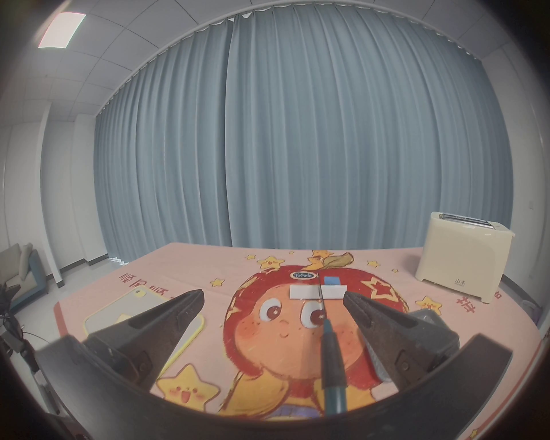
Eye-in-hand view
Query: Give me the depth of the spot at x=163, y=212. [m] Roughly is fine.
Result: In camera coordinates, the spot at x=163, y=212 has a depth of 1.28 m.
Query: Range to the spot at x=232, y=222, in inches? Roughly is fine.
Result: The spot at x=232, y=222 lies at roughly 42 in from the camera.
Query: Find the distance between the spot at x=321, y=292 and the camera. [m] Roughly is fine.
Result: The spot at x=321, y=292 is at a depth of 0.27 m.
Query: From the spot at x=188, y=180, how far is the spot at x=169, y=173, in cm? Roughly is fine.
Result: A straight line from the spot at x=188, y=180 to the spot at x=169, y=173 would be 25 cm long.
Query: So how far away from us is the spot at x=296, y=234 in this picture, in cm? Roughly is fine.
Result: From the viewpoint of this photo, the spot at x=296, y=234 is 105 cm away.
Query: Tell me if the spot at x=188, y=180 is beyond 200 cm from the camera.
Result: No.
